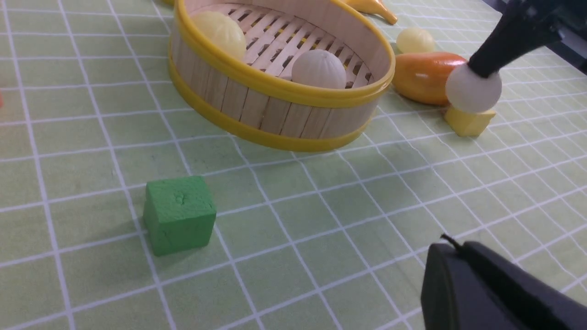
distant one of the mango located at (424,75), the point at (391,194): the mango located at (424,75)
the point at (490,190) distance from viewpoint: 42.6 centimeters
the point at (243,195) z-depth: 31.7 centimeters
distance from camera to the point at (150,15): 45.5 centimeters
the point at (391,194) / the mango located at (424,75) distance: 18.0 centimeters
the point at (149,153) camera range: 31.6 centimeters
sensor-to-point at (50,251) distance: 24.1 centimeters
